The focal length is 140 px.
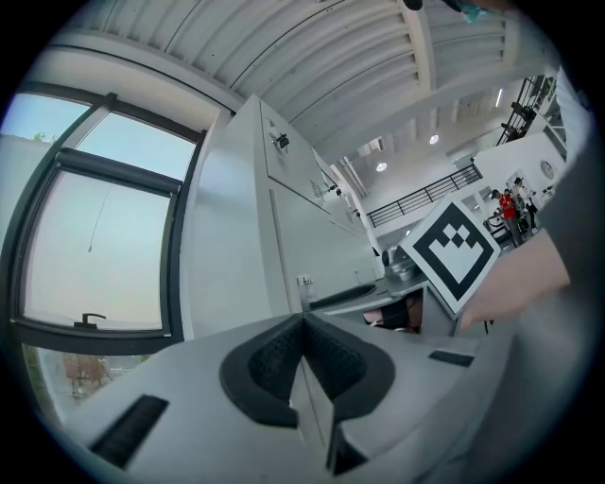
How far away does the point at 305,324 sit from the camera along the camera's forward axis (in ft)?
0.31

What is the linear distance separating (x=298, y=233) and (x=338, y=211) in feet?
1.11

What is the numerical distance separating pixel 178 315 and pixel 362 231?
105.2 centimetres

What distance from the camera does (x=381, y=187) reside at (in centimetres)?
583.0

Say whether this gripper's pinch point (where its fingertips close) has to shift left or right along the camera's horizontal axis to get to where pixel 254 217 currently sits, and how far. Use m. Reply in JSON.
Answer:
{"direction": "left", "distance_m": 0.070}

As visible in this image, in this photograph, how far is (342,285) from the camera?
30.8 cm

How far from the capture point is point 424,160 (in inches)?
176.36

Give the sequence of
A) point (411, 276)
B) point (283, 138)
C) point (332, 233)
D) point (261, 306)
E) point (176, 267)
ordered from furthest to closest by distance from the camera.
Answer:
point (176, 267), point (332, 233), point (283, 138), point (261, 306), point (411, 276)

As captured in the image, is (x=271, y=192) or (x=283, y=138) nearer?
(x=271, y=192)

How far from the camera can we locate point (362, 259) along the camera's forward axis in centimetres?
54.9

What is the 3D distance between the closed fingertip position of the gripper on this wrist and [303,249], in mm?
134

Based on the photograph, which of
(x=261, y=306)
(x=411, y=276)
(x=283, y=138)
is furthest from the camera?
(x=283, y=138)

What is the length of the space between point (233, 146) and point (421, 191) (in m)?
7.37

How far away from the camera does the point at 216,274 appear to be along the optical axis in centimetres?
24.2

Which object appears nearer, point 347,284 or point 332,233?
point 347,284

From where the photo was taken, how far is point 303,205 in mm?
303

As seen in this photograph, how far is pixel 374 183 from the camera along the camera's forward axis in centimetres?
599.5

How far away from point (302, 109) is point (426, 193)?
6511 mm

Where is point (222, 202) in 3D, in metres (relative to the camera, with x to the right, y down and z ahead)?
(-0.164, -0.078, 0.272)

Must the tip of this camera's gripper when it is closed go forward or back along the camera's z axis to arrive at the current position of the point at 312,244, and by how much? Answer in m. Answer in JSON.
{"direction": "forward", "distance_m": 0.158}

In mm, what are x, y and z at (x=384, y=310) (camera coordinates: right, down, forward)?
(69, 58, 101)

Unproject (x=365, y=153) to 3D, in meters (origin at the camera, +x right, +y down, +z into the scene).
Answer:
(2.420, -3.258, 4.630)

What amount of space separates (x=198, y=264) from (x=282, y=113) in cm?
169.3

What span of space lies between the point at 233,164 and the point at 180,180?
30.76 inches

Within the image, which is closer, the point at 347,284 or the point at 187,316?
the point at 347,284

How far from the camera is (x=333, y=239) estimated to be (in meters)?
0.36

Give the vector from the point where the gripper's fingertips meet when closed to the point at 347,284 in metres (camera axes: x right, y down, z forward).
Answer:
(0.107, 0.056, 0.226)
